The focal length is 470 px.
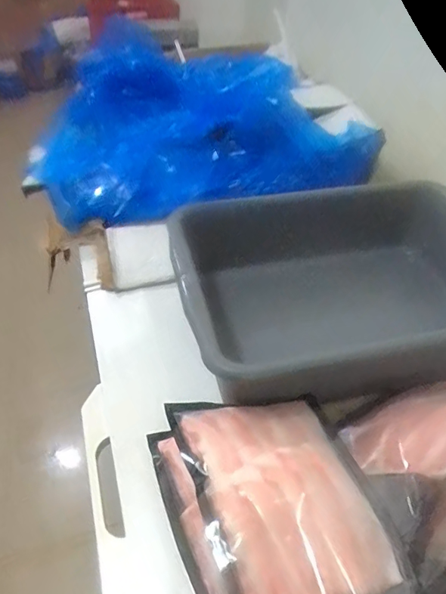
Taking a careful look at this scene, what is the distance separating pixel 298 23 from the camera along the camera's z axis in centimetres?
116.8

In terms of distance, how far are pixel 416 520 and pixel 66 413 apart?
1604 millimetres

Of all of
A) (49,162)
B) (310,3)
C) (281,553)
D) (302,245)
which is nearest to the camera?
(281,553)

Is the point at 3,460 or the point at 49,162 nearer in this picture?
the point at 49,162

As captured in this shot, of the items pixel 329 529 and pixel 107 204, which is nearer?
pixel 329 529

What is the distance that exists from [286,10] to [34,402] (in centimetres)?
161.9

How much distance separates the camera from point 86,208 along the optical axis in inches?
39.82

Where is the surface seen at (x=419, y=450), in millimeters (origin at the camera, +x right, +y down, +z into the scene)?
(222, 174, 528)

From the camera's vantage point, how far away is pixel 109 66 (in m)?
1.04

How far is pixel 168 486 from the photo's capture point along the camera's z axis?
548 mm

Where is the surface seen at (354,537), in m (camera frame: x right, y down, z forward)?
(0.128, 0.236, 0.456)

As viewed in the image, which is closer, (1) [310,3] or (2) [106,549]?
(2) [106,549]

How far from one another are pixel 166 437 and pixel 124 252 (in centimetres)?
41.7

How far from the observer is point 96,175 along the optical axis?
3.637ft

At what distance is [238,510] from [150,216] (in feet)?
2.57

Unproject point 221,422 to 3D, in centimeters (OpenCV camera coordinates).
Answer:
(-0.2, 14.7, 54.7)

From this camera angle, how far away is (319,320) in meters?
0.92

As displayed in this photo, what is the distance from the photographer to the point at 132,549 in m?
0.54

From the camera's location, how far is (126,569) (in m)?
0.52

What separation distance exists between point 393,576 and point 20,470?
5.685 ft

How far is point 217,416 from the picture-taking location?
21.87 inches

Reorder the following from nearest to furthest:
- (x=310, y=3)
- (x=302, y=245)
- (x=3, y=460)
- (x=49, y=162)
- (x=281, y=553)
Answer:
(x=281, y=553) → (x=302, y=245) → (x=49, y=162) → (x=310, y=3) → (x=3, y=460)

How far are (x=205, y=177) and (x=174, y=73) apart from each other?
1.036 ft
